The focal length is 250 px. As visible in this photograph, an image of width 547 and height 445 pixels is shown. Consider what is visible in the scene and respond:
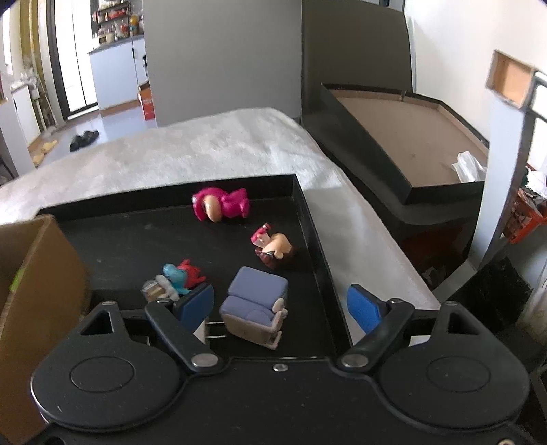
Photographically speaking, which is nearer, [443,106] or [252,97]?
[443,106]

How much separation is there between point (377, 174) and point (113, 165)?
45.7cm

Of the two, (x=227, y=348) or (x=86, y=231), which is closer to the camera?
(x=227, y=348)

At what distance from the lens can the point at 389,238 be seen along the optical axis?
0.254 meters

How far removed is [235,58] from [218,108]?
311 millimetres

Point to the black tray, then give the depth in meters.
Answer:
(307,219), 0.247 meters

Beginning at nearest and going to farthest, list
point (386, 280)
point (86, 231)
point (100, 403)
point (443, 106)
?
point (100, 403) < point (386, 280) < point (86, 231) < point (443, 106)

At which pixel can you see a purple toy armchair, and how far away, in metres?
(254, 304), 0.163 metres

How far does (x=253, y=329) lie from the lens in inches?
6.21

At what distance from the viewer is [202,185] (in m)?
0.286

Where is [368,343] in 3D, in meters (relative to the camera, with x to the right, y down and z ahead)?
(0.024, 0.033, 0.063)

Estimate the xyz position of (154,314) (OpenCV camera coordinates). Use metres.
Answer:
(-0.043, 0.031, 0.076)

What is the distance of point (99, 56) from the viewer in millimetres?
1511

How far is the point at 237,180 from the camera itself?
0.950 ft

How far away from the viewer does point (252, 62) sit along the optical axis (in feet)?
3.917

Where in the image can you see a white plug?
(201, 330)

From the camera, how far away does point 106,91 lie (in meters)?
1.791

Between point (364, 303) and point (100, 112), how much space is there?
9.272 feet

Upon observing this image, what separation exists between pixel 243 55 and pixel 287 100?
40.2cm

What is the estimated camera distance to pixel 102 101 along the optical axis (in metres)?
1.840
